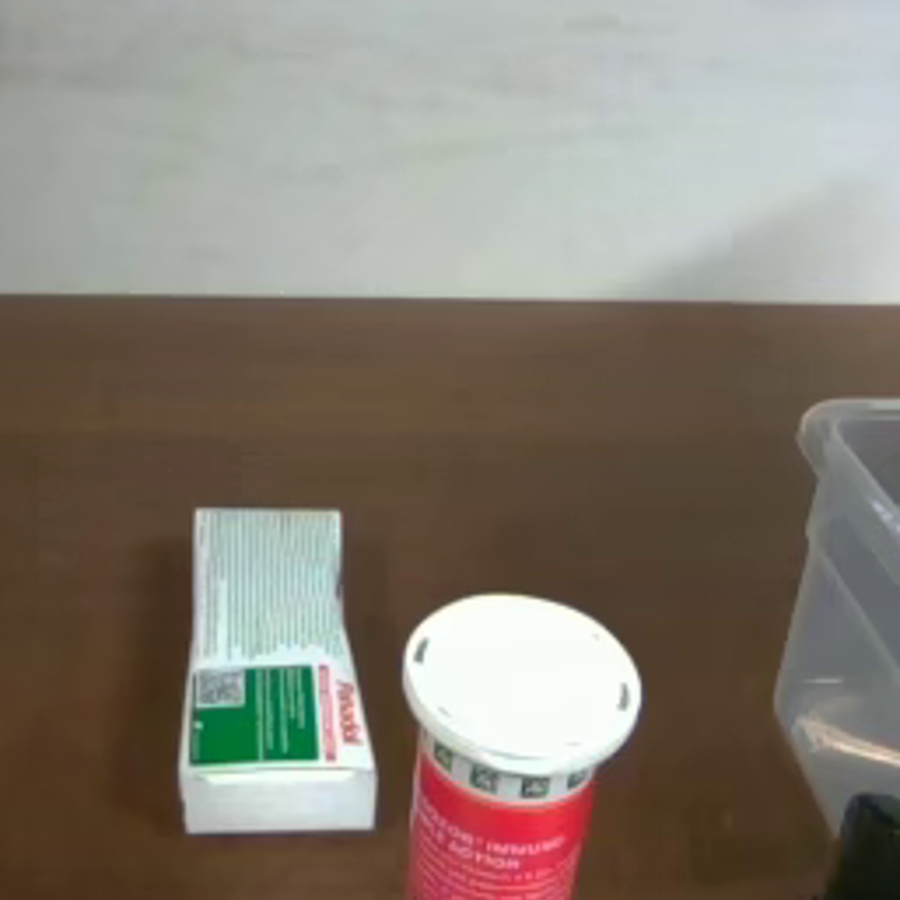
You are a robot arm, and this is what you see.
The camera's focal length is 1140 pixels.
Q: What's the minimum gripper opening that fits around the white cap? In cm, please. No need to be exact.
A: Roughly 3 cm
